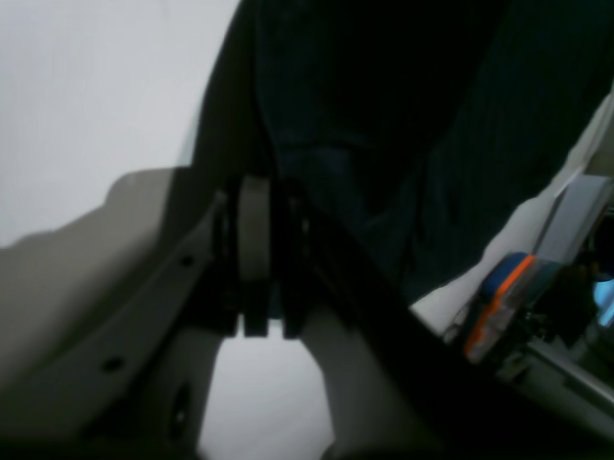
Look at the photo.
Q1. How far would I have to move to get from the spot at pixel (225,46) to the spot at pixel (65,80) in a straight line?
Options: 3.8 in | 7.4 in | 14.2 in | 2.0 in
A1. 2.0 in

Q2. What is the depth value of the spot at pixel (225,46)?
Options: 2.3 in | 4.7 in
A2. 4.7 in

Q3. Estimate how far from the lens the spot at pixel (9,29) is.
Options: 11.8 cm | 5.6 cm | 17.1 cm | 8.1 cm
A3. 8.1 cm

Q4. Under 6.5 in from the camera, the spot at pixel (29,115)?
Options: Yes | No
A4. Yes

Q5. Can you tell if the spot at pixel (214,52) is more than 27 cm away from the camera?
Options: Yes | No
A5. No

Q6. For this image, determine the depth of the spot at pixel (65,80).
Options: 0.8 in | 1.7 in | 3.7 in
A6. 3.7 in

